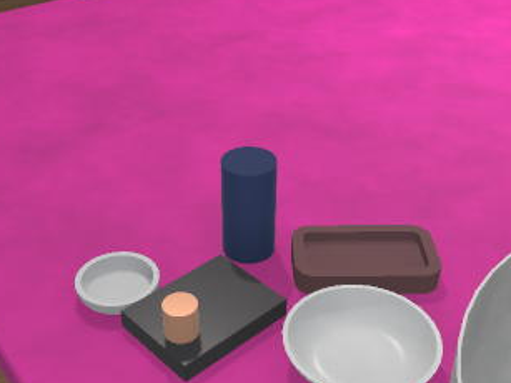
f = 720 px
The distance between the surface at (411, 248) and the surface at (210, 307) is 15 cm.
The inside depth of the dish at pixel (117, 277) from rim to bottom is 1 cm.
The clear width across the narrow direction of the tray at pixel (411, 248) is 4 cm.
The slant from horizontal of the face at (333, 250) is 0 degrees.
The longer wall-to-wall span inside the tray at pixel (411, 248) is 8 cm.
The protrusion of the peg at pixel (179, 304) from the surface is 2 cm.
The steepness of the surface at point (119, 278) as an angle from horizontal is 1 degree.
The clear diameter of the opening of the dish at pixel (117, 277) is 5 cm.
